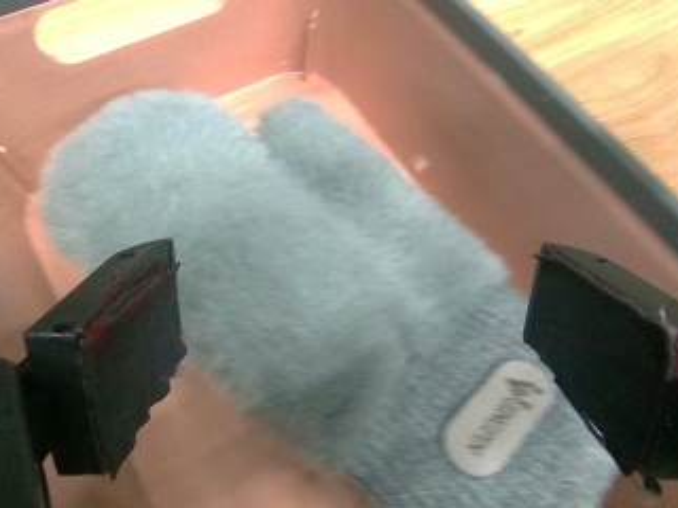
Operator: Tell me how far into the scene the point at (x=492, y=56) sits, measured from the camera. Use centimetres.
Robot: Close to 16.8 centimetres.
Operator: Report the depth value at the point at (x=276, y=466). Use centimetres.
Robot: About 17.1 centimetres from the camera.
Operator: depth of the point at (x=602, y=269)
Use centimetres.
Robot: Looks like 7.9 centimetres.
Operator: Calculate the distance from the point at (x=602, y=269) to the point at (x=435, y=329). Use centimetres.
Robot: It comes to 6.8 centimetres.
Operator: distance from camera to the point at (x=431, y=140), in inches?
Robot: I'd say 8.4 inches.
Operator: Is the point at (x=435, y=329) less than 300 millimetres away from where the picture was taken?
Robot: yes
